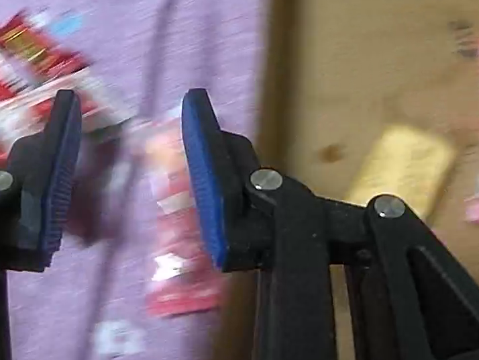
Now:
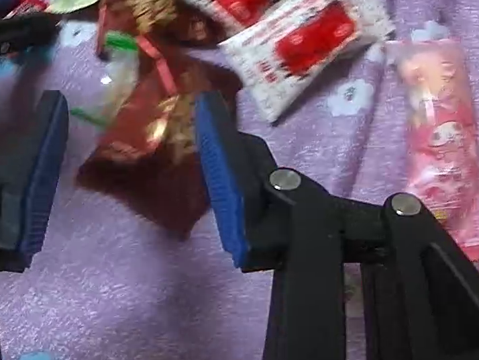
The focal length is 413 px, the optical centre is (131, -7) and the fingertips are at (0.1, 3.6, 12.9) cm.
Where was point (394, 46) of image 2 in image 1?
[147, 128]
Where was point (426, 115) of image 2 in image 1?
[163, 188]
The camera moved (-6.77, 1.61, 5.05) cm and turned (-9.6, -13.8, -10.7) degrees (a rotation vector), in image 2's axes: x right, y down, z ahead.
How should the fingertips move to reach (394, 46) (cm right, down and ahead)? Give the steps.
In image 1: (147, 128)
Lens distortion: too large to triangulate
Depth by eye ≈ 14.7 cm
Right of the camera ≈ 11.0 cm
Down from the camera ≈ 2.2 cm
From the fingertips = (right, down, depth) - fingertips = (11.0, 2.2, 14.7) - (0.1, 3.6, 12.9) = (10.9, -1.4, 1.8) cm
Between the fingers? no
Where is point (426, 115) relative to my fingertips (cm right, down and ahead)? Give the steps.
In image 1: (163, 188)
Lens distortion: too large to triangulate
Depth by eye ≈ 11.5 cm
Right of the camera ≈ 10.5 cm
Down from the camera ≈ 4.4 cm
From the fingertips = (right, down, depth) - fingertips = (10.5, 4.4, 11.5) - (0.1, 3.6, 12.9) = (10.4, 0.8, -1.4) cm
Between the fingers? no
